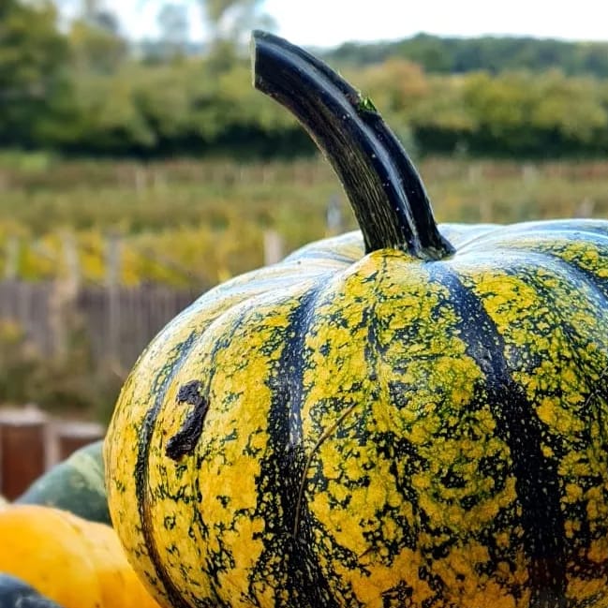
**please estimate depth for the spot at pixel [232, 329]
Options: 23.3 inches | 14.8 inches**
14.8 inches

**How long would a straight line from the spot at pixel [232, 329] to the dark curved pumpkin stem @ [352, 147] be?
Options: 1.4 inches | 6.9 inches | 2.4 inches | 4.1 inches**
2.4 inches

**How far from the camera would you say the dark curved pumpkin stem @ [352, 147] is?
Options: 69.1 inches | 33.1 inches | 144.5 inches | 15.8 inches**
15.8 inches

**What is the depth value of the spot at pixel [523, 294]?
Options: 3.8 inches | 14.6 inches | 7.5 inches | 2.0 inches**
14.6 inches

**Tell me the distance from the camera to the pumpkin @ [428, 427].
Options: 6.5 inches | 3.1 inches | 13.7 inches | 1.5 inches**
13.7 inches

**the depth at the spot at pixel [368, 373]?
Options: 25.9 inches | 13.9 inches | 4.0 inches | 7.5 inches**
13.9 inches

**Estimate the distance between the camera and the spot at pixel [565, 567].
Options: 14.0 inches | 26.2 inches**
14.0 inches

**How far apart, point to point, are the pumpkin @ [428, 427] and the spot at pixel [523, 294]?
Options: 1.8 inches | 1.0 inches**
1.8 inches

